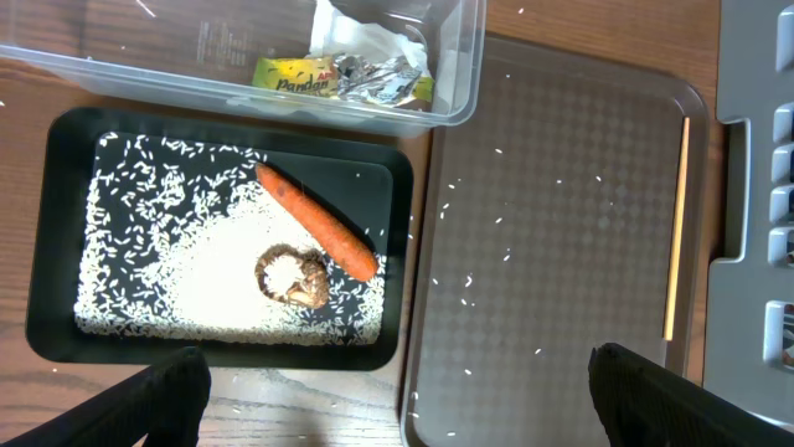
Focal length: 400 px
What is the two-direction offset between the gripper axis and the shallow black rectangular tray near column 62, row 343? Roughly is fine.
The sideways and vertical offset from the gripper's axis to the shallow black rectangular tray near column 62, row 343 is 27 centimetres to the left and 15 centimetres down.
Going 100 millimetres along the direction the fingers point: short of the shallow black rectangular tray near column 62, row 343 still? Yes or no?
Yes.
